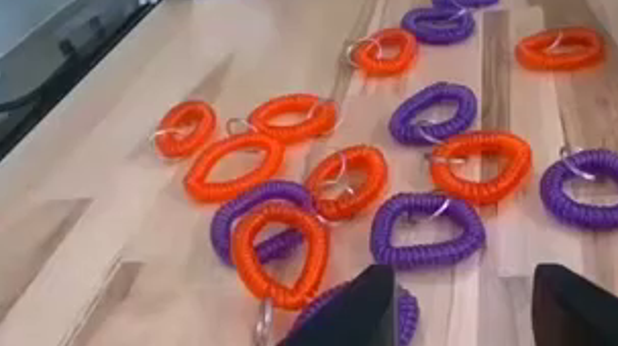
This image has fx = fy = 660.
- the point at x=474, y=324 z distance from camera: 256 millimetres
- the point at x=398, y=220 range from camera: 317 millimetres
- the point at x=145, y=233 observed depth: 365 millimetres
- the point at x=368, y=117 z distance from camera: 403 millimetres
- depth order the point at x=245, y=11 vs the point at x=41, y=161 - farther: The point at x=245, y=11
- dist the point at x=539, y=80 to the point at x=474, y=324: 194 millimetres
